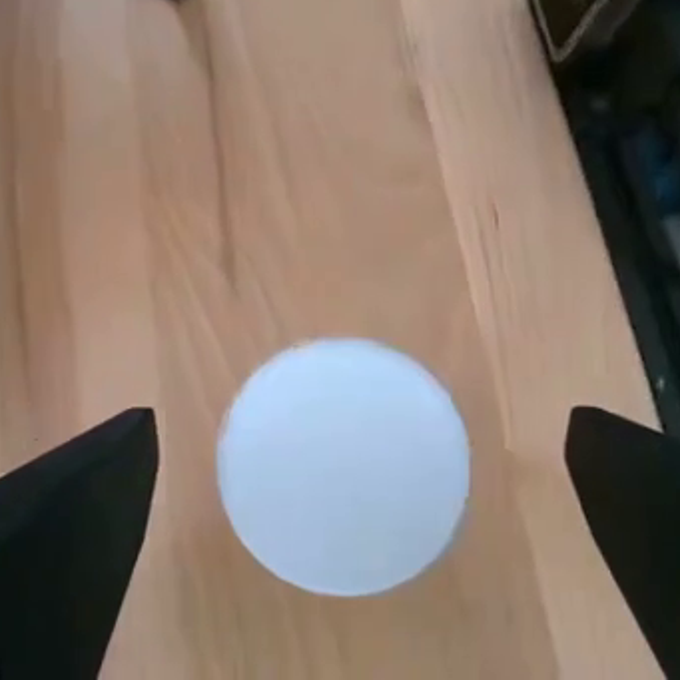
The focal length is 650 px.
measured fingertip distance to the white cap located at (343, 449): 0.5 cm
